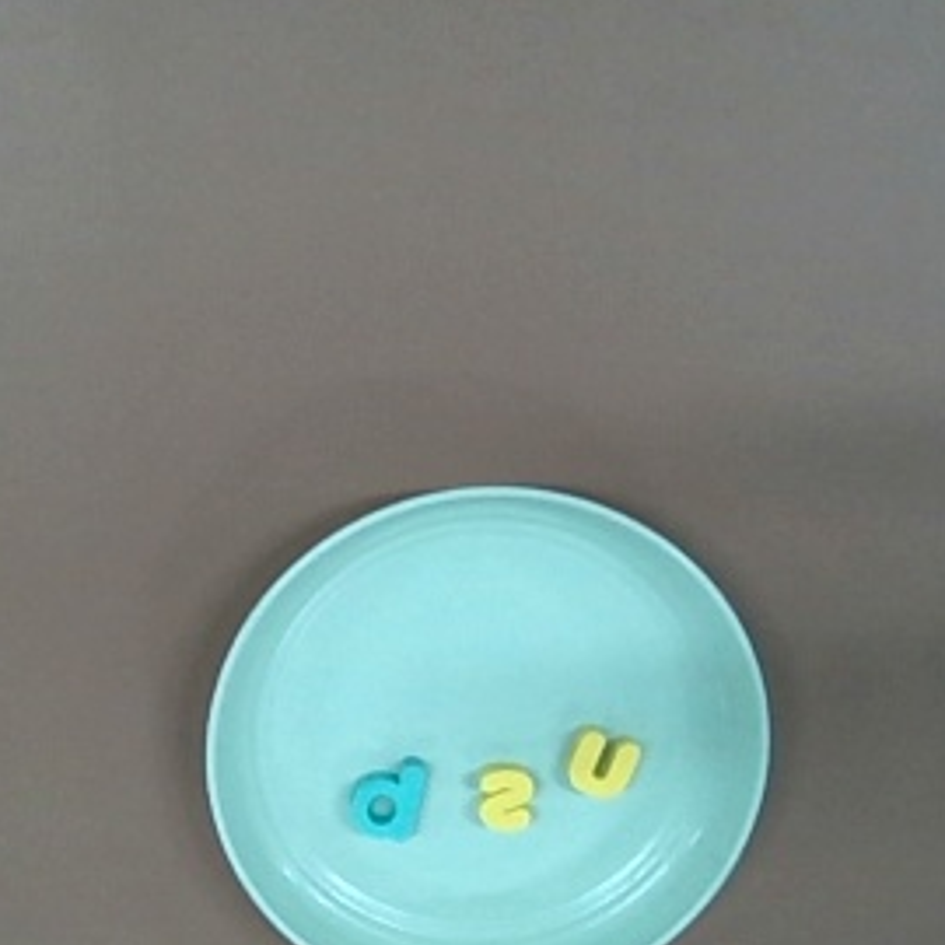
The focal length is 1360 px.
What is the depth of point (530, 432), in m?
0.47
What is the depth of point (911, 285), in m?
0.46
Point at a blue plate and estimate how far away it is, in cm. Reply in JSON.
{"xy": [421, 673], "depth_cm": 48.8}
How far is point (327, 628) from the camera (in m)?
0.48
